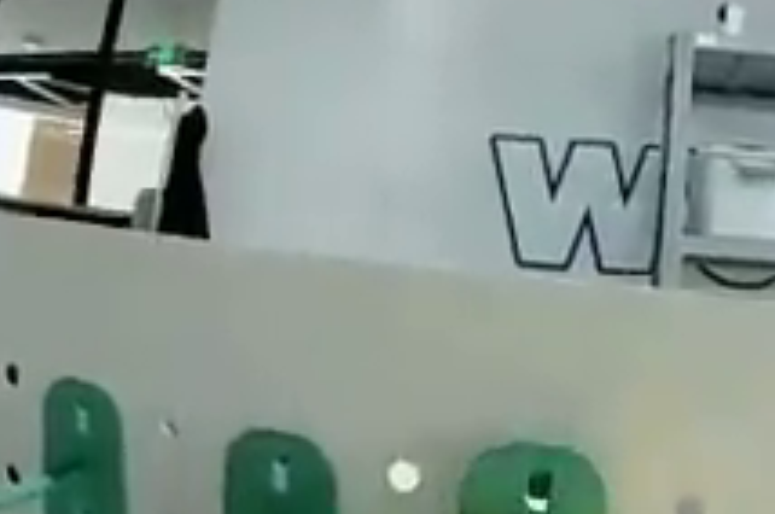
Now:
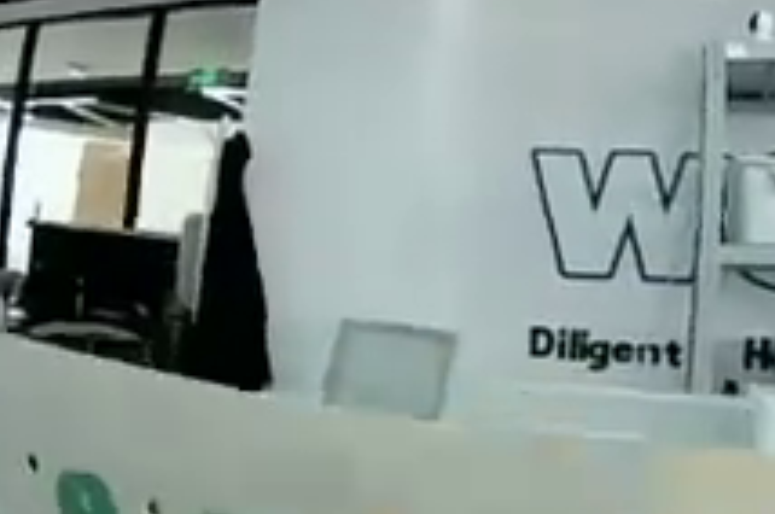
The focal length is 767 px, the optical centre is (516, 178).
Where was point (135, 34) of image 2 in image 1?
[95, 8]
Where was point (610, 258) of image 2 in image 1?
[566, 248]
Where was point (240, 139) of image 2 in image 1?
[198, 115]
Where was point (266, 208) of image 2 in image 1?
[220, 184]
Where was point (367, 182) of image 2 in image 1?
[325, 162]
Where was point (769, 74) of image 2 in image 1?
[737, 66]
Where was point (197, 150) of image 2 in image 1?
[151, 129]
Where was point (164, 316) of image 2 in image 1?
hidden
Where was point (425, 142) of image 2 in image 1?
[385, 124]
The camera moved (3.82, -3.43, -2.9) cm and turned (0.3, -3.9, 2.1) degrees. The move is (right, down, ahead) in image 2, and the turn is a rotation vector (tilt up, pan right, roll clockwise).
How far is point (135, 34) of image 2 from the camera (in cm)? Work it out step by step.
Match in image 1: (95, 8)
Lens distortion: too large to triangulate
Estimated depth ~ 385.1 cm
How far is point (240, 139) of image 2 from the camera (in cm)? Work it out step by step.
Match in image 1: (198, 115)
Lens distortion: too large to triangulate
Estimated depth ~ 261.2 cm
